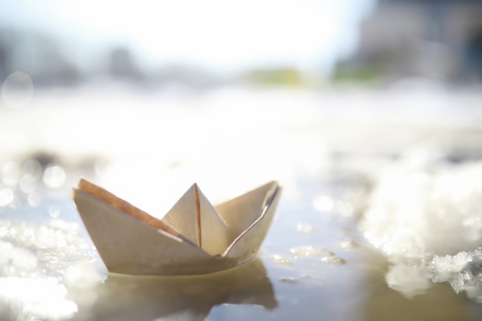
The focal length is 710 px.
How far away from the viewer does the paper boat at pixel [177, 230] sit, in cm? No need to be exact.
The paper boat at pixel [177, 230] sits about 52 centimetres away.
